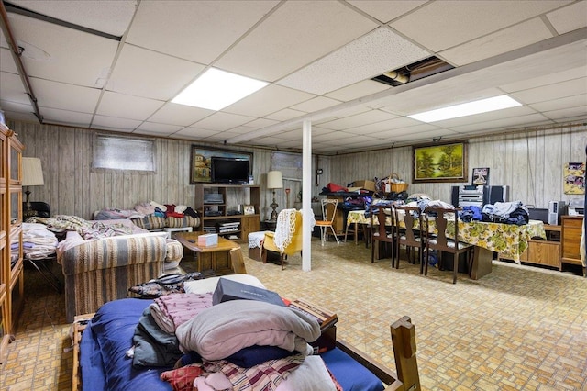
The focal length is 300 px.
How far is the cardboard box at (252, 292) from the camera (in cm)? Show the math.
Edges: (212, 301), (284, 302)
Physical size ≈ 34.0 cm
Size in pixels = sqrt((284 - 212)^2 + (302 - 301)^2) = 72 px
Distance = focal length * physical size / size in pixels = 300 * 34.0 / 72 = 141.7 cm
